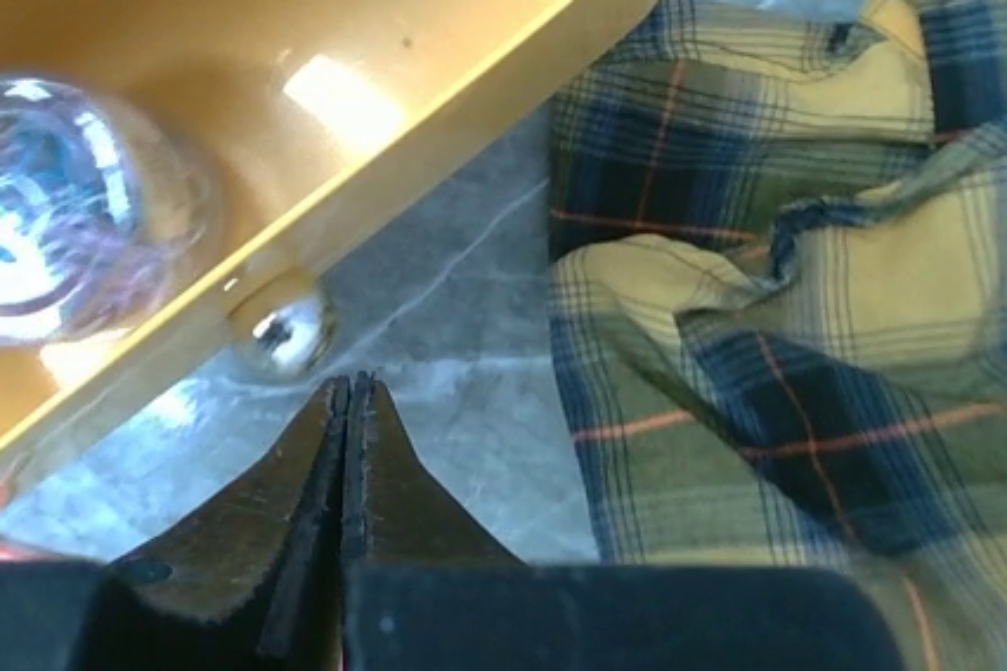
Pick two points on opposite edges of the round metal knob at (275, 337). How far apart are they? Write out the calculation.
Actual size ≈ 2.2 cm
Edges: (243, 362), (326, 299)
Size in the image = √((326 − 243)² + (362 − 299)²) = 104 px
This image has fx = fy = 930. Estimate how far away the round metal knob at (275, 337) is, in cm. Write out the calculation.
Depth = focal length × actual size / size in the image = 930 × 2.2 / 104 = 19.7 cm
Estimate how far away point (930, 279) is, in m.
0.272
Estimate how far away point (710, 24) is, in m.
0.288
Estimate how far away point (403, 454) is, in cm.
10.9
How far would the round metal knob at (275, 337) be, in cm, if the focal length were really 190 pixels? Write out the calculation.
Depth = focal length × actual size / size in the image = 190 × 2.2 / 104 = 4.0 cm
